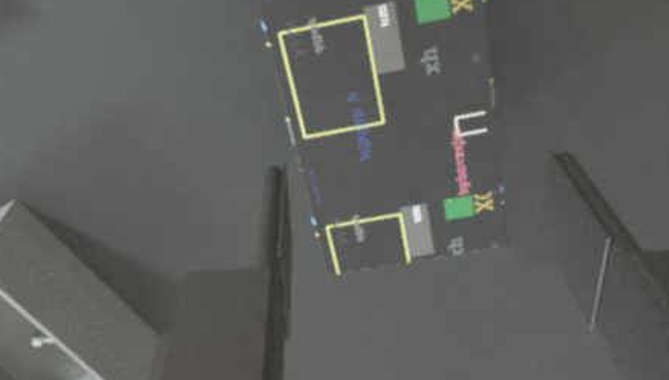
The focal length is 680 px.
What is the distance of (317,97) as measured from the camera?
20.7 cm

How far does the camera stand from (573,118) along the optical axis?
1.006 feet

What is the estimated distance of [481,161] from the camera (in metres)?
0.221

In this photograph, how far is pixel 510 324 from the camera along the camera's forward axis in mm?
370

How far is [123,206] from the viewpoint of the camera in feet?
1.066

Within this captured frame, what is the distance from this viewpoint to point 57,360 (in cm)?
37.3

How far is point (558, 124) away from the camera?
1.011ft

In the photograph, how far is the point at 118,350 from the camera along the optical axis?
335 millimetres
